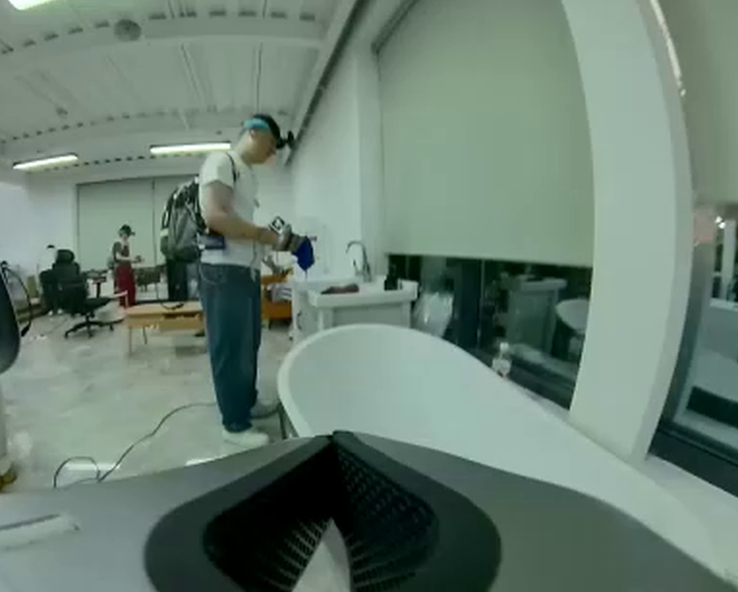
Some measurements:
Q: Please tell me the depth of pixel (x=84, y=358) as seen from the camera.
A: 198.3 centimetres
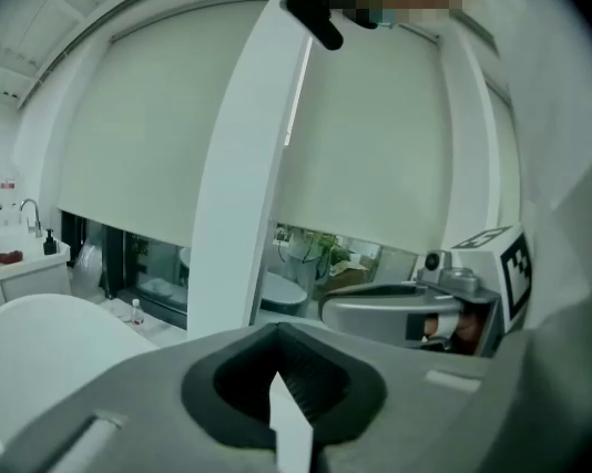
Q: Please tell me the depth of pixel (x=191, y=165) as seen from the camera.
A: 60.8 centimetres
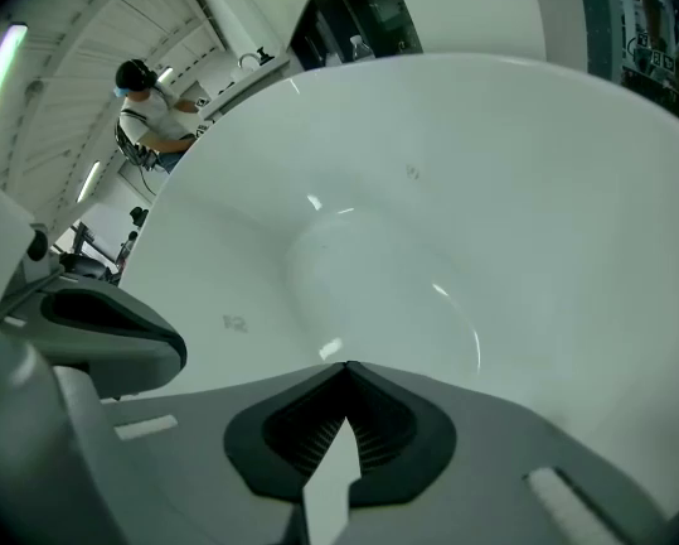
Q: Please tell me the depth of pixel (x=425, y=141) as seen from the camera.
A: 28.6 centimetres
